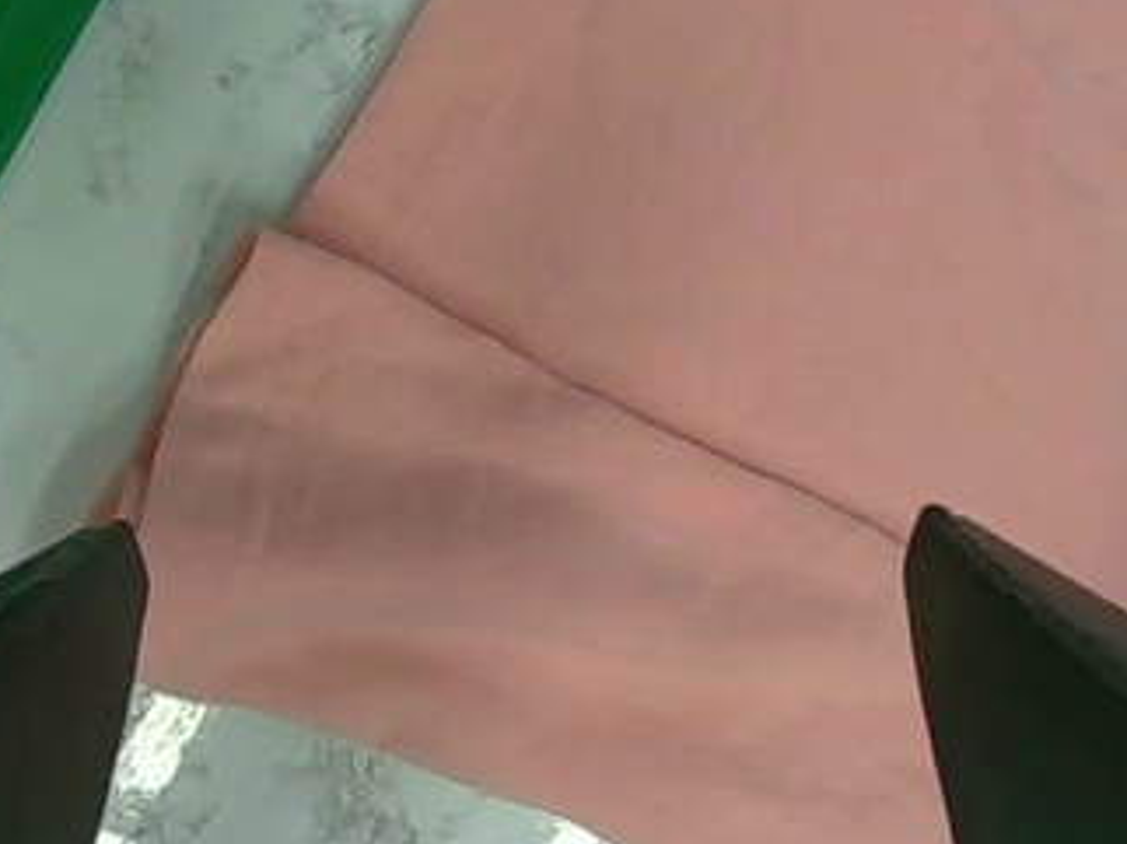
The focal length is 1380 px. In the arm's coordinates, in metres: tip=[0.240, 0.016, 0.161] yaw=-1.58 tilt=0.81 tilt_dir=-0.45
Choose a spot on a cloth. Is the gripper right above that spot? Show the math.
Cloth: pixel (929, 92)
Where the gripper would land: (231, 364)
Gap right in the image ≈ 0.178 m
Gap up in the image ≈ 0.058 m
Image right, in the arm's axes = (cos(yaw), sin(yaw)) = (cos(-1.58), sin(-1.58)) = (-0.009, -1.000)
Image up, in the arm's axes = (-sin(yaw), cos(yaw)) = (1.000, -0.009)
Move = gap right · image right + gap up · image up = 0.178 · (-0.009, -1.000) + 0.058 · (1.000, -0.009) = (0.056, -0.179) m
Target = tip + move = (0.240, 0.016) + (0.056, -0.179) = (0.296, -0.163) m
Distance to move = √(0.056² + (-0.179)²) = 0.188 m
Lined up (within 0.02 m)? 0.188 ≥ 0.02, so no
